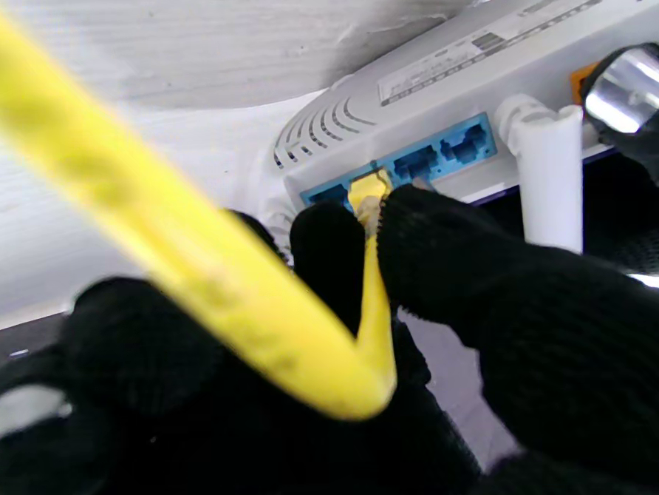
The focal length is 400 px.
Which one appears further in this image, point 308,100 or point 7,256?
point 7,256

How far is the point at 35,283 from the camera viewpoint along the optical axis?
343 millimetres

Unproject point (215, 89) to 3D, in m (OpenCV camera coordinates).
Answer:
(-0.049, -0.069, 0.180)

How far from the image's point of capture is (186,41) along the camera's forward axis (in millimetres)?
144

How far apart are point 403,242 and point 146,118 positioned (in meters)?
0.14

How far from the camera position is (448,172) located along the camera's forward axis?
0.407ft

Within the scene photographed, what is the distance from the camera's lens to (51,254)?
0.966ft

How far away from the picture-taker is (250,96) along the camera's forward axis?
19.7 cm

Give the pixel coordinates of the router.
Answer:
(471,69)

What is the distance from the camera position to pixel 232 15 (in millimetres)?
140

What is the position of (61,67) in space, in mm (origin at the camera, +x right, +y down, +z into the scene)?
(-85, -57, 132)

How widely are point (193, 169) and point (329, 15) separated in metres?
0.13

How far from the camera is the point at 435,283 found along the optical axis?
0.08 meters

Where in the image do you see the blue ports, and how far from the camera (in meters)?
(417, 162), 0.127 meters

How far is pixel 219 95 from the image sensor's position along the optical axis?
0.18m

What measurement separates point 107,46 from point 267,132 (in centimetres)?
11.9

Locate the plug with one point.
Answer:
(368, 190)

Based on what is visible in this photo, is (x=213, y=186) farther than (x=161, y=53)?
Yes

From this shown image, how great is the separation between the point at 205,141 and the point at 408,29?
0.12 meters

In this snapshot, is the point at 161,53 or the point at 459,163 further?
the point at 161,53
